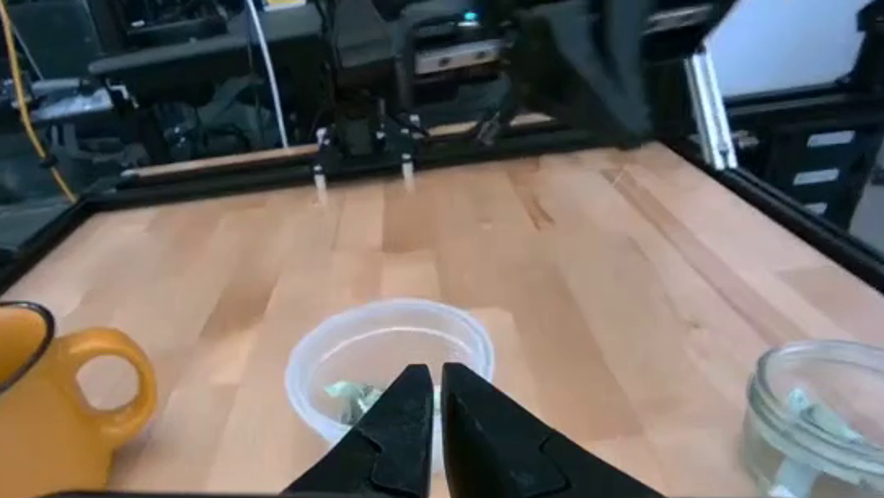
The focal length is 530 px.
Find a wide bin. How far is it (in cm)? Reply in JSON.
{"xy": [392, 350], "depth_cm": 31.9}
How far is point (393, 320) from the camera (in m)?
0.316
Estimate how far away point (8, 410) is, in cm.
23.2
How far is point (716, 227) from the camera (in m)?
0.447
